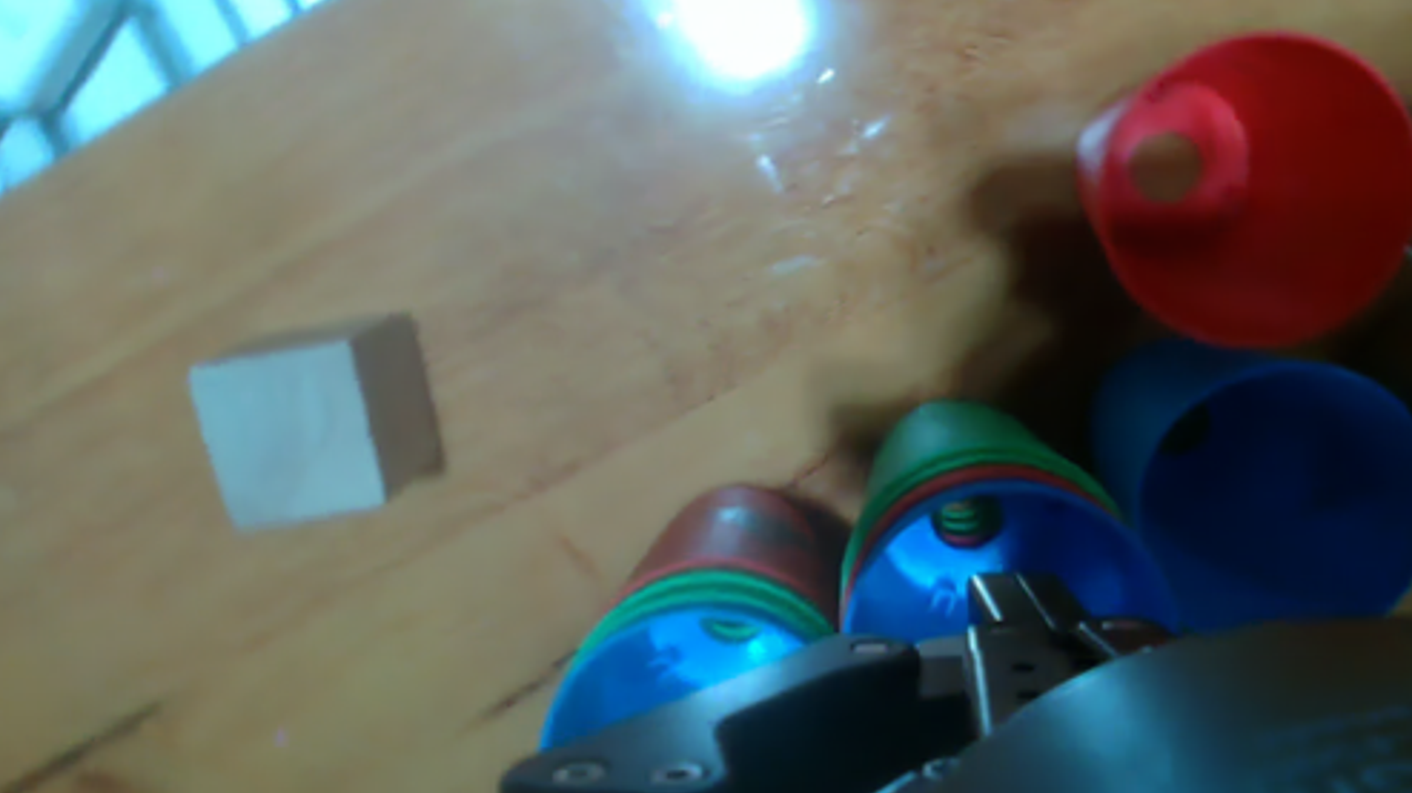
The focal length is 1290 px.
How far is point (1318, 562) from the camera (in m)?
0.36
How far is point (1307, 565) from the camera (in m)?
0.36
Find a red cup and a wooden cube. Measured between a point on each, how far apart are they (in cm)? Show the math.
Red cup: at (1250, 170), depth ≈ 39.8 cm
Wooden cube: at (313, 399), depth ≈ 36.7 cm
Difference across the image ≈ 28.4 cm
Depth difference = 39.8 - 36.7 = 3.1 cm
Distance = √(difference across the image² + depth difference²) = √(28.4² + 3.1²) = 28.6 cm
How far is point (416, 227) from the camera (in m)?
0.41
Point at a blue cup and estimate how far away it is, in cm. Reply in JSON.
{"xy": [1261, 456], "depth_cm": 39.4}
